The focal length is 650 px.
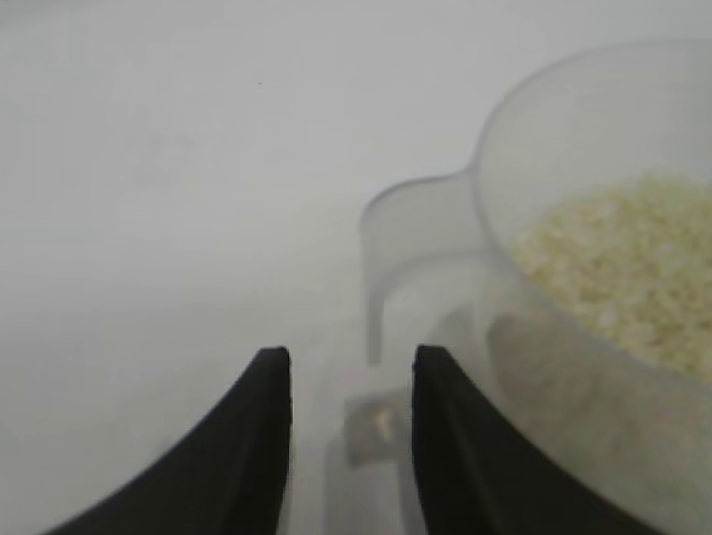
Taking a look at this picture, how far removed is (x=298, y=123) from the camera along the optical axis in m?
0.24

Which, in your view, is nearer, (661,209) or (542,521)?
(542,521)

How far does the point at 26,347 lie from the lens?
0.19 metres

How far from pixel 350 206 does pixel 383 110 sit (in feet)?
0.16

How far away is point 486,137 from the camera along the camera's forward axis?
22.4 cm

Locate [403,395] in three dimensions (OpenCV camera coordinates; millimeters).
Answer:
(12, 33, 168)

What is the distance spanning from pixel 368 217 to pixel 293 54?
0.10m

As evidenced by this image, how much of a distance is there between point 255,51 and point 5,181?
0.11 meters

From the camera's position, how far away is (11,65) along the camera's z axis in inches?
11.38

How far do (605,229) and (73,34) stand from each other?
266 millimetres

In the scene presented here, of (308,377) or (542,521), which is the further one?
(308,377)

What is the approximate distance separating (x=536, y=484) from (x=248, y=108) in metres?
0.20

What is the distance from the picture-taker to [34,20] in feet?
1.02

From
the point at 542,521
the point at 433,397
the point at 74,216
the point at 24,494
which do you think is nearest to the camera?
the point at 542,521

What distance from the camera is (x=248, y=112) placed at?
0.25 meters

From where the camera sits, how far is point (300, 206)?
0.21 metres

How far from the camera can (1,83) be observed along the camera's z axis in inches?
11.10

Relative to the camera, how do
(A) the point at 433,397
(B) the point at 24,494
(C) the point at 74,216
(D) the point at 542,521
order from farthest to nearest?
(C) the point at 74,216, (B) the point at 24,494, (A) the point at 433,397, (D) the point at 542,521

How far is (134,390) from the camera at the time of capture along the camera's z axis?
17.8 centimetres

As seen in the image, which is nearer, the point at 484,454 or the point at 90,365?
the point at 484,454

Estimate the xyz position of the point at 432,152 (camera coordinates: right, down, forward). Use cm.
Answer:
(2.6, -4.0, 22.4)

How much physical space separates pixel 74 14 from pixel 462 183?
217mm

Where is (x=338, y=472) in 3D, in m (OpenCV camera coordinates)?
(-0.004, 0.049, 0.158)
